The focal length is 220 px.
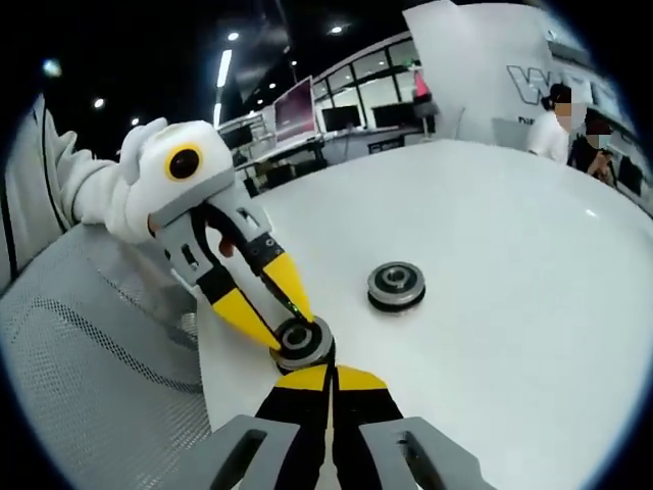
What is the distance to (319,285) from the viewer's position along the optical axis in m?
0.194

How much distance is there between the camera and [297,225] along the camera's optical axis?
1.055ft

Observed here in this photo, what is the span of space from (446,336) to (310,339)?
0.284 ft

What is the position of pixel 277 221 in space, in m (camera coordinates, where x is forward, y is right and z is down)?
(0.360, -0.090, -0.067)

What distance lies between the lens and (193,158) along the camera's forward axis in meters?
0.113

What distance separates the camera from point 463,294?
139mm

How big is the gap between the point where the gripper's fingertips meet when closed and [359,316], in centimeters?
3.8

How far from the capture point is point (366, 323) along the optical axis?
0.480ft

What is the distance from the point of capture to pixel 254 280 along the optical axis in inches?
8.95

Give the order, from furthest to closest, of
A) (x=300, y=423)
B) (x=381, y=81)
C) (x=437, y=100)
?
(x=381, y=81), (x=437, y=100), (x=300, y=423)

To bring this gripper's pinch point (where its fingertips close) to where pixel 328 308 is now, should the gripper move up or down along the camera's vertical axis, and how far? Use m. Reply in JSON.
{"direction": "up", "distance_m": 0.023}

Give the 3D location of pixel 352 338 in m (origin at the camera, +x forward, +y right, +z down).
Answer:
(0.139, 0.016, 0.053)

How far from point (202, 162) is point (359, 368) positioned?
0.171m

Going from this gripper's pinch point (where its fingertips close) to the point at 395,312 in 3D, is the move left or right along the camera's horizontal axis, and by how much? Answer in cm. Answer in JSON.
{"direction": "right", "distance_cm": 4.1}

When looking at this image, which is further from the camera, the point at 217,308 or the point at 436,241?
the point at 436,241

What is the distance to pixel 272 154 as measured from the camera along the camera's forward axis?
599 mm

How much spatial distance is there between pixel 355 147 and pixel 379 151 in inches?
9.73

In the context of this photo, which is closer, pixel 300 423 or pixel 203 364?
pixel 300 423

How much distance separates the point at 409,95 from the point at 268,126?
3187 millimetres

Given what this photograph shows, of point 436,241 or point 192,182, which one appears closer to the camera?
point 192,182

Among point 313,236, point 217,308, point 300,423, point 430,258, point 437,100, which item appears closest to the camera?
point 300,423

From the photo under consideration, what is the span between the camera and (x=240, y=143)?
2.982 metres

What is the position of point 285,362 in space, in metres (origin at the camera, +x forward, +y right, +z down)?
(0.115, -0.026, 0.061)

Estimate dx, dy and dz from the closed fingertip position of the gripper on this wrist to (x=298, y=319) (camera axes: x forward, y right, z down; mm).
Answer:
(13, -24, -23)

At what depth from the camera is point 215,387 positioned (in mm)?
124

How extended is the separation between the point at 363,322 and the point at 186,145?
17.4 cm

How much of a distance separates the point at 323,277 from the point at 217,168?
0.435ft
